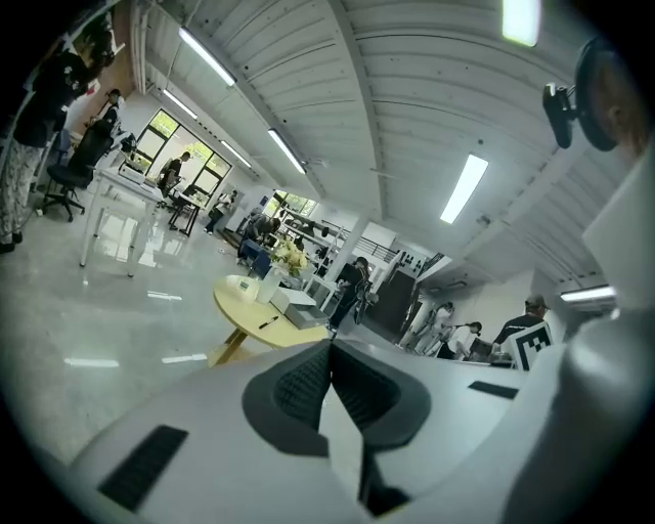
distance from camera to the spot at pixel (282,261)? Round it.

61 centimeters

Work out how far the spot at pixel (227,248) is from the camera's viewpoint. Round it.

397 centimeters

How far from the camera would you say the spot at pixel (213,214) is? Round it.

379 centimeters

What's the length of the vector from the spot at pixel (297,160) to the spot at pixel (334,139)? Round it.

87 centimeters

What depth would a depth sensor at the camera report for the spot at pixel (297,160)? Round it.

268 centimeters

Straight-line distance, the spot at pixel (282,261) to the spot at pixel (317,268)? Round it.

280 centimeters

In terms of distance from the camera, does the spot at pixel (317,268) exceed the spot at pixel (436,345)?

yes

